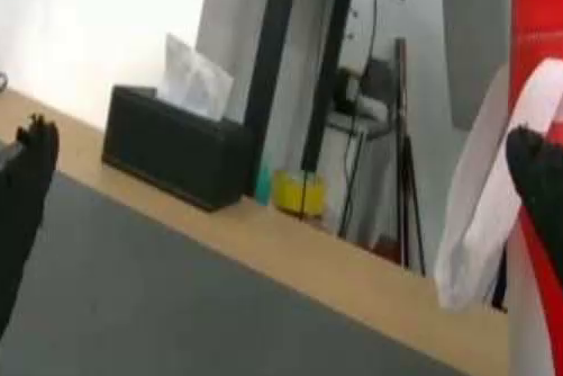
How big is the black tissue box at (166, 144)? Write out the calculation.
Actual span ≈ 23.6 cm
Opposite edges: (108, 121), (249, 177)
Span in pixels = √((249 - 108)² + (177 - 121)²) = 152 px
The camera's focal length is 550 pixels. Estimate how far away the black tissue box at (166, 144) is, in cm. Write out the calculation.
Depth = focal length × actual span / span in pixels = 550 × 23.6 / 152 = 85.4 cm
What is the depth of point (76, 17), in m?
1.088
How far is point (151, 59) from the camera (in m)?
1.026
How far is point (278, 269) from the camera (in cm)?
64.6
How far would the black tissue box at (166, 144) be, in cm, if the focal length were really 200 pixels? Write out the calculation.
Depth = focal length × actual span / span in pixels = 200 × 23.6 / 152 = 31.1 cm
